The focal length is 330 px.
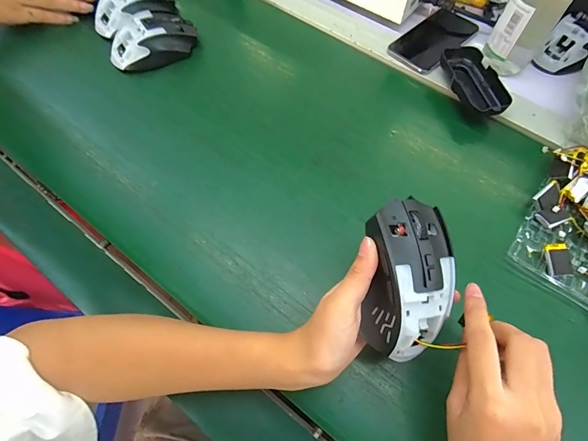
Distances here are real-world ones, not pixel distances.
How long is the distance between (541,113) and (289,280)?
0.377 meters

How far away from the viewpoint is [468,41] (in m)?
0.477

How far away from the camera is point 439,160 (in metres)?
0.378

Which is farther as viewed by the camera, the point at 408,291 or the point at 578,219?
the point at 578,219

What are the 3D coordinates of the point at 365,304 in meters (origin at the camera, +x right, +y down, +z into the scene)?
(0.050, 0.058, 0.225)

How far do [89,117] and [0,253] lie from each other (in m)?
0.686

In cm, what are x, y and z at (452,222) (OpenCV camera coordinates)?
(17.2, 0.2, 34.4)

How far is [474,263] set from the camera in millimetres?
325

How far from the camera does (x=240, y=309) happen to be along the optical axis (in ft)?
1.038

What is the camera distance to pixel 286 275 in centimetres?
32.4

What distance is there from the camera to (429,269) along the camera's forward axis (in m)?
0.208

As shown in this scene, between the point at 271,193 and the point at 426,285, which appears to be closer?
the point at 426,285

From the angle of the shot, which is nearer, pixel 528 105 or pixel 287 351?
pixel 287 351

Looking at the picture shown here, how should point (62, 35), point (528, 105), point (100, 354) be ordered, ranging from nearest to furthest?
point (100, 354) < point (528, 105) < point (62, 35)

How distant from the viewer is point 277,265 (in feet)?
1.084

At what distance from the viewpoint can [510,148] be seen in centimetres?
40.1

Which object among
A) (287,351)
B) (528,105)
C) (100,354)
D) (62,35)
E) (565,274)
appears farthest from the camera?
(62,35)

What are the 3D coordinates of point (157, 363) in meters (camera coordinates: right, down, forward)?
(-0.098, 0.103, 0.245)

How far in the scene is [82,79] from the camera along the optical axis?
45.7 centimetres

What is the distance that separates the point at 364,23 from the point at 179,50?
269mm

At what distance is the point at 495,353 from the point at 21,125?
0.626 m

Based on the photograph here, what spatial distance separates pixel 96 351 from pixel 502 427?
0.901 feet

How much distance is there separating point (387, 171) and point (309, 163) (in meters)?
0.092
